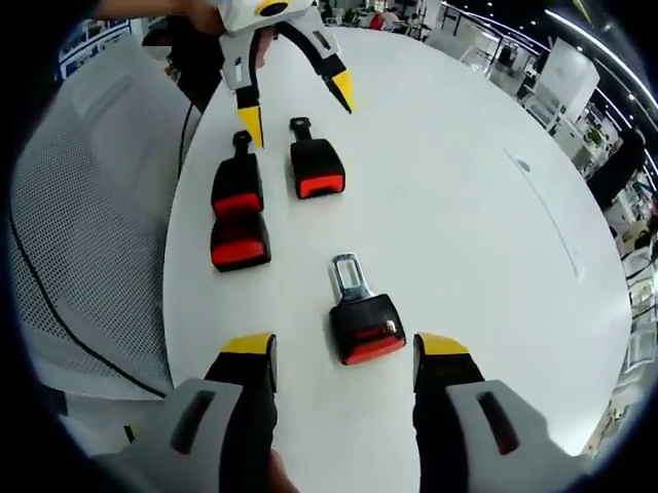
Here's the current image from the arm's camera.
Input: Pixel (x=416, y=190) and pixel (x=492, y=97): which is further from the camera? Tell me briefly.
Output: Pixel (x=492, y=97) is further.
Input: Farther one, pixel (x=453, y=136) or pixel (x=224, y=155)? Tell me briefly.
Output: Pixel (x=453, y=136) is farther.
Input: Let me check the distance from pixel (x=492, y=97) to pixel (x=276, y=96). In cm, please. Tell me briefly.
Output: Roughly 86.3 cm.
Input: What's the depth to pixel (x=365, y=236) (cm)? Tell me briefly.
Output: Somewhere near 21.1 cm.
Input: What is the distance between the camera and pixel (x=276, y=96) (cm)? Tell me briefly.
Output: That's 34.6 cm.
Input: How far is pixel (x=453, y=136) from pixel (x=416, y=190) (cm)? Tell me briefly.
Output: approx 21.5 cm
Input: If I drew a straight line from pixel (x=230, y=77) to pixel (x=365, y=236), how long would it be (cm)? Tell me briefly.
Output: approx 21.1 cm
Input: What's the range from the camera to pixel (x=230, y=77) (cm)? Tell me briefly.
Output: Maybe 14.3 cm.
